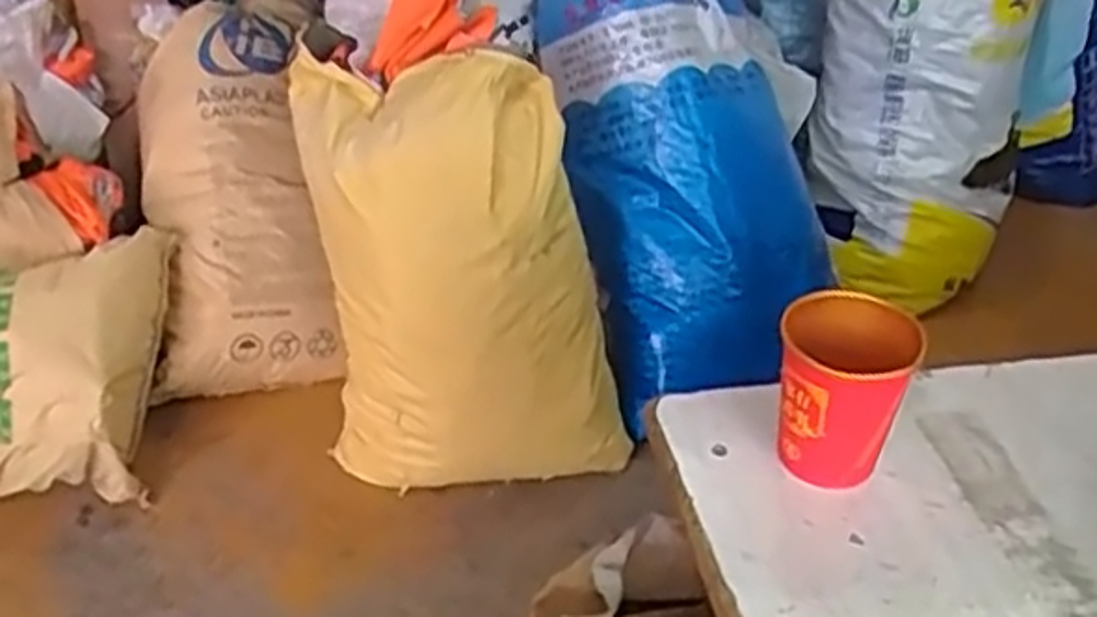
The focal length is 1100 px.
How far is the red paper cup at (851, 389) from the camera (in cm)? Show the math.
Endpoints: (851, 290), (851, 487)
Real size ≈ 10.5 cm
Apparent size = 487 - 290 = 197 px
Depth = focal length * real size / apparent size = 1100 * 10.5 / 197 = 58.6 cm
